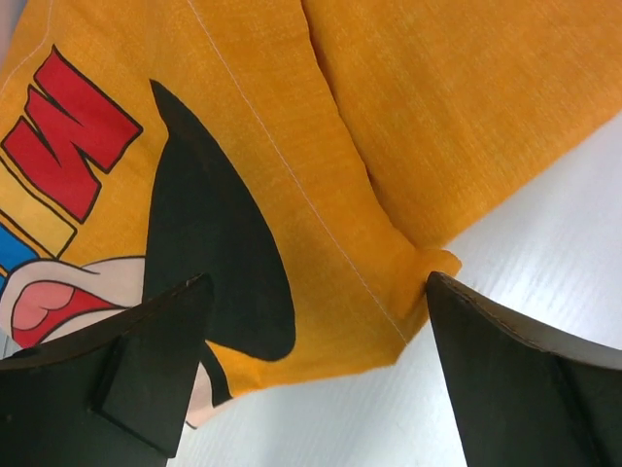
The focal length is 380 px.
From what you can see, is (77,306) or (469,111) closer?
(469,111)

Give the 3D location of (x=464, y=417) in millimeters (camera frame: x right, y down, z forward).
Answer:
(43, 54, 110)

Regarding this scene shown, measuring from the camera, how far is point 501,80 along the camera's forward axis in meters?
0.169

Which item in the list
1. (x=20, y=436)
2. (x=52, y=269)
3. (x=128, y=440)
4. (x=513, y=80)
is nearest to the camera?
(x=20, y=436)

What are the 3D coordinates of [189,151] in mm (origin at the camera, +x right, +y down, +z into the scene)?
(-68, -44, 202)

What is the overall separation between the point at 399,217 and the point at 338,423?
0.428ft

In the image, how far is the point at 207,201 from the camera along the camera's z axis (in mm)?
201

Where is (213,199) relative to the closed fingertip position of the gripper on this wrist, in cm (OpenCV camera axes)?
(-5.5, -3.7, 4.9)

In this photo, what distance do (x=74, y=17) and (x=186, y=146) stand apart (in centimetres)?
10.0

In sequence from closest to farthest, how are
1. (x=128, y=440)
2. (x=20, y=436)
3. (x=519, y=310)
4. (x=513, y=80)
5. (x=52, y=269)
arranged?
(x=20, y=436)
(x=128, y=440)
(x=513, y=80)
(x=519, y=310)
(x=52, y=269)

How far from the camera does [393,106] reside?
182 millimetres

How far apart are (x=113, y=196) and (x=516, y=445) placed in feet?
0.754

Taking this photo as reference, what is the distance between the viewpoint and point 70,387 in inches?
2.59

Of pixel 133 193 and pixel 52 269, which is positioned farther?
pixel 52 269

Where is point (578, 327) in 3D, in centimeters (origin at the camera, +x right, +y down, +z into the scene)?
(13.2, 4.7, 18.8)

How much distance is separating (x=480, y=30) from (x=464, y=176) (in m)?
0.066

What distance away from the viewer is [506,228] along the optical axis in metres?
0.188

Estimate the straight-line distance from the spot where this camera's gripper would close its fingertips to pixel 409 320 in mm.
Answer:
41

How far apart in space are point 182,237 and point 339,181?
9.8 cm

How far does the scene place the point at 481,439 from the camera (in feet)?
0.322

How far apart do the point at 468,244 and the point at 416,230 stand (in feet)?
0.109

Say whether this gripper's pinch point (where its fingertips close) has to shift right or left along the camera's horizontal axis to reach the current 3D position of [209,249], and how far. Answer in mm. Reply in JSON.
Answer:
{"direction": "left", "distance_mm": 59}

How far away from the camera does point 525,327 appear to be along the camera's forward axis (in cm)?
8.9

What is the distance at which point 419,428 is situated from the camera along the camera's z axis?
0.704ft

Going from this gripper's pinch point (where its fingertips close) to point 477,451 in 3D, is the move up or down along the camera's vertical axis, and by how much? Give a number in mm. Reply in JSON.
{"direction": "down", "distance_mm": 39}

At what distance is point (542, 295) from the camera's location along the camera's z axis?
190mm

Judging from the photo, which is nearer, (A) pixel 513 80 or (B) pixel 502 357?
(B) pixel 502 357
